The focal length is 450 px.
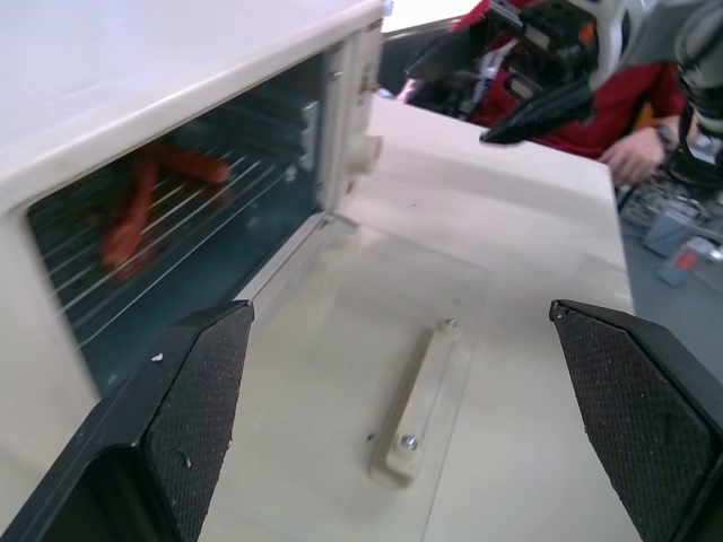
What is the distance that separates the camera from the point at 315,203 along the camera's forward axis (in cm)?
37.1

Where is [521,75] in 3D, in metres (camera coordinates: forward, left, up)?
(0.308, -0.111, 0.138)

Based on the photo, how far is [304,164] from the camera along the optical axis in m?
0.353

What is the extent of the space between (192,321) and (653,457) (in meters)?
0.081

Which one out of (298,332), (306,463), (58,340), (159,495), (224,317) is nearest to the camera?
(159,495)

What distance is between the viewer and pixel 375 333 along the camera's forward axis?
331mm

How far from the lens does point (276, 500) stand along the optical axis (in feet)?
0.773

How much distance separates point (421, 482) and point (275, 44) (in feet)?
0.806

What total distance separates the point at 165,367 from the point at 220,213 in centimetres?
26.2

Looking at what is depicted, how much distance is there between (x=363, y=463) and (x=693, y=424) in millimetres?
223

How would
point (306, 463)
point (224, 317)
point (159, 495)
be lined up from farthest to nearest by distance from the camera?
point (306, 463), point (224, 317), point (159, 495)

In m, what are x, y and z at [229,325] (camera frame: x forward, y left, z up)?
(0.091, 0.027, -0.011)

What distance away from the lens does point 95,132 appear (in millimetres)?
132

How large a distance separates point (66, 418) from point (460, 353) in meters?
0.246

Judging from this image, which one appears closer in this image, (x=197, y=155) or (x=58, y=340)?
(x=58, y=340)

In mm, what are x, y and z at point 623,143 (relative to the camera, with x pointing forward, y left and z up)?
(847, -501, 247)

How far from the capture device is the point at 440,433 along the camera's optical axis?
0.282m

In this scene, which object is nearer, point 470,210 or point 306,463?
point 306,463

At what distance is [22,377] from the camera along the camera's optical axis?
0.152m

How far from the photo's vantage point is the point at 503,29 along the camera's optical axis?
0.305 metres

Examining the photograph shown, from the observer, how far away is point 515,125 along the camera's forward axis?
289 millimetres

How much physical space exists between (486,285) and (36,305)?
1.086ft

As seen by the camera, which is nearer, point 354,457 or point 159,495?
point 159,495
